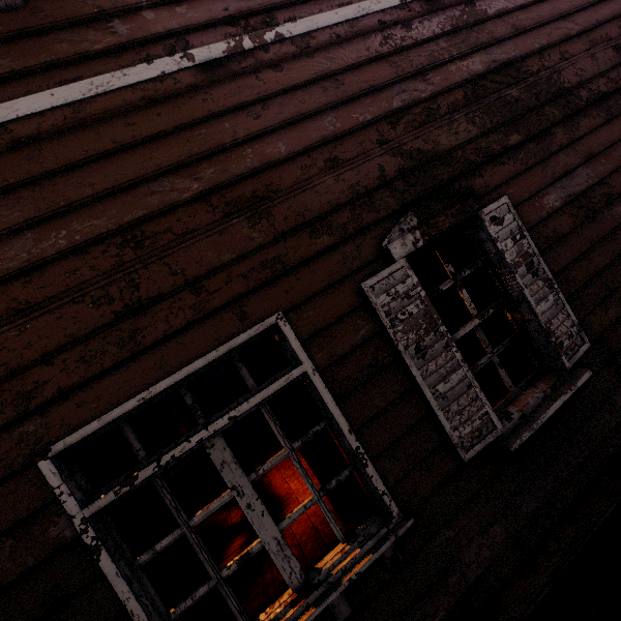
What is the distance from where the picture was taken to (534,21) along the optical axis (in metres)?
3.08

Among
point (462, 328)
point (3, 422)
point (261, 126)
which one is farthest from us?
point (462, 328)

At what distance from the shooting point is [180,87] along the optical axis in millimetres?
2018

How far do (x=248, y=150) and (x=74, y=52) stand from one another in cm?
109

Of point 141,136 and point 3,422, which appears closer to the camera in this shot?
point 3,422

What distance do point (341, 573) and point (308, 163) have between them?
2.53 metres

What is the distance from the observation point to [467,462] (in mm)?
2296

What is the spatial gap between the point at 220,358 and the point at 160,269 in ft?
2.00

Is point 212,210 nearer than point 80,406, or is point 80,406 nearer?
point 80,406

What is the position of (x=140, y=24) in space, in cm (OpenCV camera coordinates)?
(-105, -176, 200)

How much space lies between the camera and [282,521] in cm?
195

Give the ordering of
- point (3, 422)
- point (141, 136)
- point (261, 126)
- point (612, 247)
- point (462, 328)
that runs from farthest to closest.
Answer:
1. point (612, 247)
2. point (462, 328)
3. point (261, 126)
4. point (141, 136)
5. point (3, 422)

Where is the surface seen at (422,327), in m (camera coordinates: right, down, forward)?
(0.75, 0.11, 2.24)

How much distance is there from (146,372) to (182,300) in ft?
1.42

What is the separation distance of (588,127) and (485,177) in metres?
1.38

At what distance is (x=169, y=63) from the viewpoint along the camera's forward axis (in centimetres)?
201

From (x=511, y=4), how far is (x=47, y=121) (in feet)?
12.7

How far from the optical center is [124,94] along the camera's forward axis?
192 centimetres

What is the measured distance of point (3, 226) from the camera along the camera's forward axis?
1.65 metres

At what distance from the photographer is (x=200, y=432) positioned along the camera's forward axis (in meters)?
1.77

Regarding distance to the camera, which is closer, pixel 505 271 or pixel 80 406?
pixel 80 406

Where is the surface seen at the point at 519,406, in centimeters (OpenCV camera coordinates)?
(151, 70, 245)

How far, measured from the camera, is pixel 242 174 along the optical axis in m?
2.06
